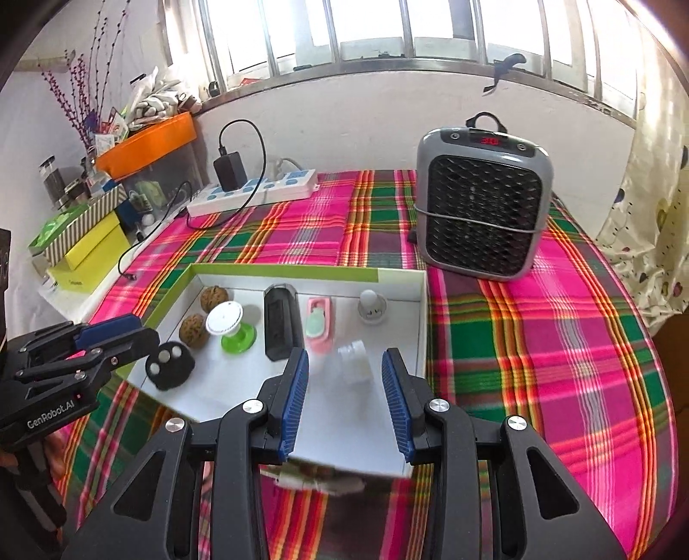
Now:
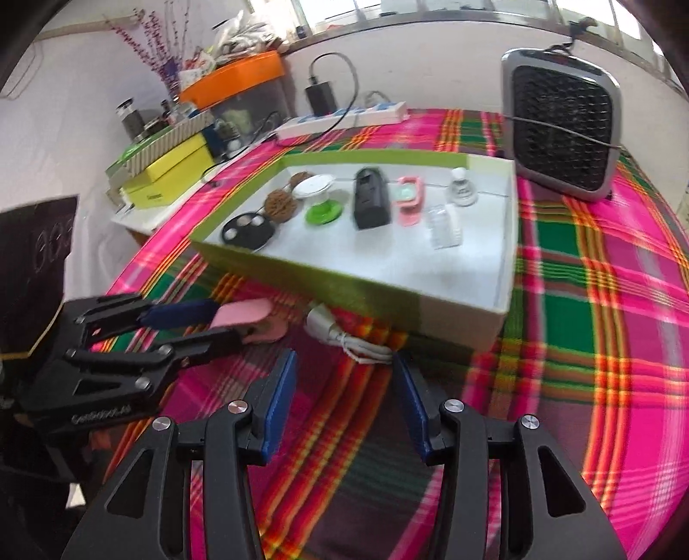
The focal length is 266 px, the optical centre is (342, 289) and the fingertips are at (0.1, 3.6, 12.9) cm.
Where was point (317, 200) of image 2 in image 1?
[230, 334]
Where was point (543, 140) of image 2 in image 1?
[459, 233]
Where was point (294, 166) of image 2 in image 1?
[205, 274]
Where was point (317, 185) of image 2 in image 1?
[228, 318]
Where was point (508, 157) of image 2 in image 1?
[420, 251]
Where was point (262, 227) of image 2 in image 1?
[182, 358]
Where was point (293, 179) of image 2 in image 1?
[205, 297]
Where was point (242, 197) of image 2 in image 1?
[158, 315]
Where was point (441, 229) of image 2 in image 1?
[351, 371]
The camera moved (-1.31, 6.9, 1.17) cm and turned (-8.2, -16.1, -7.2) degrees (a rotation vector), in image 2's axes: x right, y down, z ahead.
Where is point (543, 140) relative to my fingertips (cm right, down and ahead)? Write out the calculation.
In image 1: (459, 233)
Lens distortion: too large to triangulate
Depth ≈ 14.8 cm
Right of the camera ≈ 16.8 cm
Down from the camera ≈ -12.5 cm
Offset = (right, down, depth) - fingertips = (16.8, -12.5, 14.8) - (0.1, 3.6, 12.9) = (16.7, -16.1, 1.9) cm
Between the fingers? no
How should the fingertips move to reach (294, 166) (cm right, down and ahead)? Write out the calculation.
In image 1: (205, 274)
Lens distortion: too large to triangulate
Depth ≈ 27.3 cm
Right of the camera ≈ -5.5 cm
Down from the camera ≈ -13.8 cm
Offset = (right, down, depth) - fingertips = (-5.5, -13.8, 27.3) - (0.1, 3.6, 12.9) = (-5.6, -17.4, 14.4) cm
Between the fingers? no
